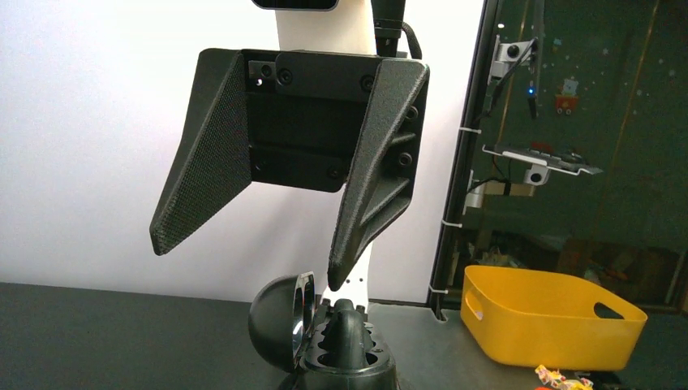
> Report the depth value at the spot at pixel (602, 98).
Close to 7.9 ft.
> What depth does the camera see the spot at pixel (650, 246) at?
8.7 ft from the camera.
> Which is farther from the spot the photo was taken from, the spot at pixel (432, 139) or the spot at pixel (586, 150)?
Looks like the spot at pixel (586, 150).
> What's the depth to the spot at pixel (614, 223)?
Depth: 8.5 ft.
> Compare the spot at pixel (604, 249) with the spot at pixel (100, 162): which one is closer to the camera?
Should be the spot at pixel (100, 162).
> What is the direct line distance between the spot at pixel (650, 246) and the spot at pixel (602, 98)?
I get 4.0 ft.
